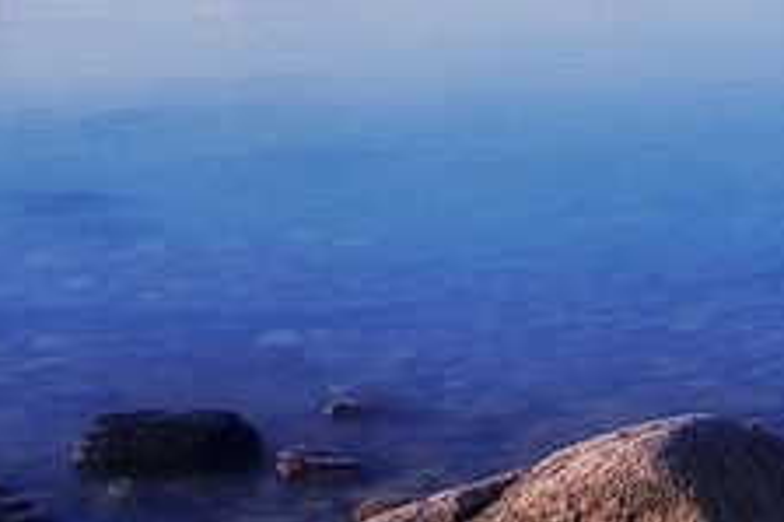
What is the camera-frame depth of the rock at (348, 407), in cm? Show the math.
Opposite edges: (322, 412), (381, 408)
True size across the line of sight ≈ 38.6 cm
Size in the image = √((381 - 322)² + (412 - 408)²) = 59 px
Focal length ≈ 1710 px
Distance from the camera = focal length · true size / size in the image = 1710 · 38.6 / 59 = 1118.7 cm
